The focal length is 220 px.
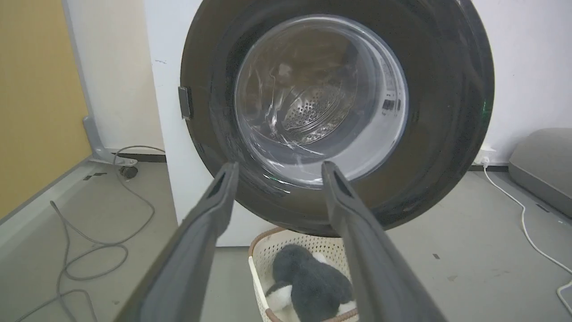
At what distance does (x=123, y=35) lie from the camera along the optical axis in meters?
0.822

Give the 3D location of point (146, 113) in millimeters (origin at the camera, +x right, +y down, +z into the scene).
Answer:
(-621, -191, 977)

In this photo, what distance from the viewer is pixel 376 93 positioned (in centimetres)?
47.7

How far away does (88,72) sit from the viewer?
868 mm

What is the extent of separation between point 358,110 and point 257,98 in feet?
0.764

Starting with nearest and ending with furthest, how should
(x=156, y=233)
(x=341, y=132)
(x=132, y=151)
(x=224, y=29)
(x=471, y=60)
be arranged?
(x=471, y=60)
(x=224, y=29)
(x=341, y=132)
(x=156, y=233)
(x=132, y=151)

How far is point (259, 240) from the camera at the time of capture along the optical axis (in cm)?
54.0

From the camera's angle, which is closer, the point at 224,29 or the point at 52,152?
the point at 224,29

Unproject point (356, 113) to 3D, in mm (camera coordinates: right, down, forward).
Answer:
(170, -100, 512)

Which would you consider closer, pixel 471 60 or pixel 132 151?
pixel 471 60

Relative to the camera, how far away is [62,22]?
738 millimetres

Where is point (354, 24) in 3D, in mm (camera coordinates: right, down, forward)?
(126, -237, 387)

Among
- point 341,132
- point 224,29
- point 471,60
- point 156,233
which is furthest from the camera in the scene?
point 156,233

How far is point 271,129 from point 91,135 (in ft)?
2.933

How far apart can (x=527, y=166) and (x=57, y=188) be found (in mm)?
2207

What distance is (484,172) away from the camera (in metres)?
1.274

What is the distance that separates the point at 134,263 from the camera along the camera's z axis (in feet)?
2.012

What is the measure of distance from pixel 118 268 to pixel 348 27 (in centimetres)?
82.9

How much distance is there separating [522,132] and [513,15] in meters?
0.680

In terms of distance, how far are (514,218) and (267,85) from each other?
122.8cm

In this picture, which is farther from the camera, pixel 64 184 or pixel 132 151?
pixel 132 151

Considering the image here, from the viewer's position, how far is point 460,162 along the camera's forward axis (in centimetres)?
32.1

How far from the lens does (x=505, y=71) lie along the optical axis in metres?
1.002
